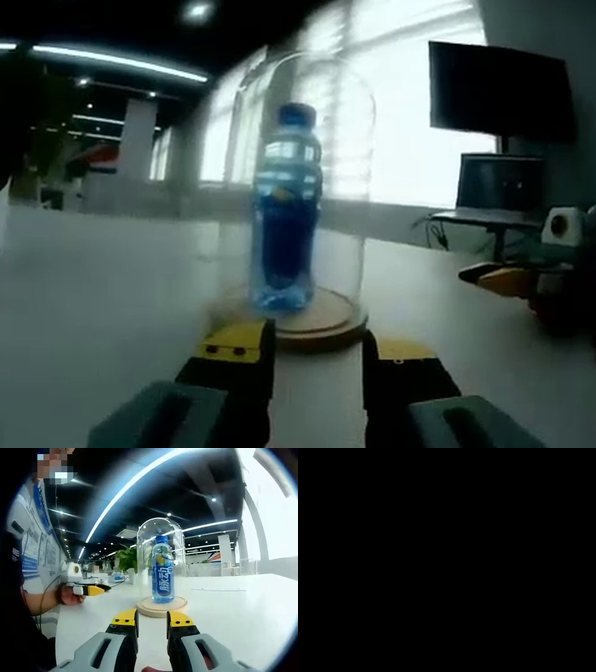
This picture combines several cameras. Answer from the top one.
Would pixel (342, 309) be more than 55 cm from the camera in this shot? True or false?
false
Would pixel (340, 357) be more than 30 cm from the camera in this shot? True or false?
false
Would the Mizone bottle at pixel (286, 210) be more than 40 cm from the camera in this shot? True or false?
false
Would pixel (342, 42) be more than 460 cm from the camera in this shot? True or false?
false
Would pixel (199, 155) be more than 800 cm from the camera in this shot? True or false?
false
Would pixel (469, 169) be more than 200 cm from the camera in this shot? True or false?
false
